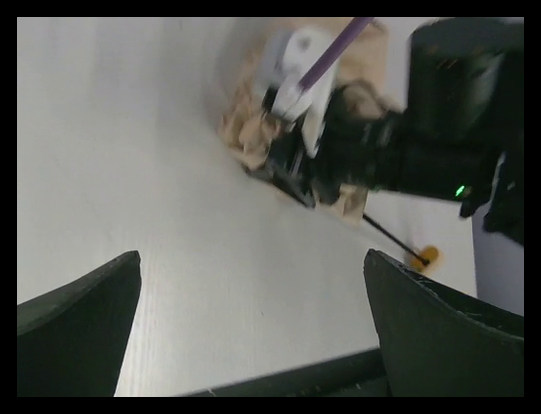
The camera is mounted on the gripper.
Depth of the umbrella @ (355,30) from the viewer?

About 18.9 cm.

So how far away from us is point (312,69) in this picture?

About 20.4 cm.

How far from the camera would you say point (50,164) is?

About 27.1 cm.

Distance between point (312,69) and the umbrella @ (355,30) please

About 2.8 cm.

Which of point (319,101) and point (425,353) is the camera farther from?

Point (319,101).

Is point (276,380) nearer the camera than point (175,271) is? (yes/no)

No.

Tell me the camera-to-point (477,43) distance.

About 21.4 cm.

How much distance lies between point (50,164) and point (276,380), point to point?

About 29.5 cm.

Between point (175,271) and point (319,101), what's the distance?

About 18.8 cm.

